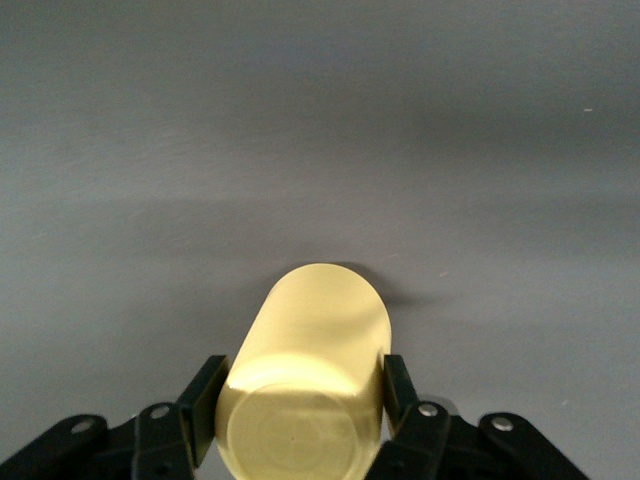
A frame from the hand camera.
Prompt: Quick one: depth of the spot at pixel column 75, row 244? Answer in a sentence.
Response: It's roughly 219 mm from the lens.

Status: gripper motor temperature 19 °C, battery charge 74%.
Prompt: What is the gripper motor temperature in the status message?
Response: 19 °C

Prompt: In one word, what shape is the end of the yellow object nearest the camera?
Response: Round

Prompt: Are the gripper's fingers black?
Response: Yes, the gripper's fingers are black.

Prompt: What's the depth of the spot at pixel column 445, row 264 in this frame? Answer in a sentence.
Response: The spot at pixel column 445, row 264 sits about 211 mm away.

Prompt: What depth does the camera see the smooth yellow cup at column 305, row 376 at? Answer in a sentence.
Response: Its depth is about 118 mm.

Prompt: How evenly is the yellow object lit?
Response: It is lit unevenly, with a bright patch near the end closest to the camera.

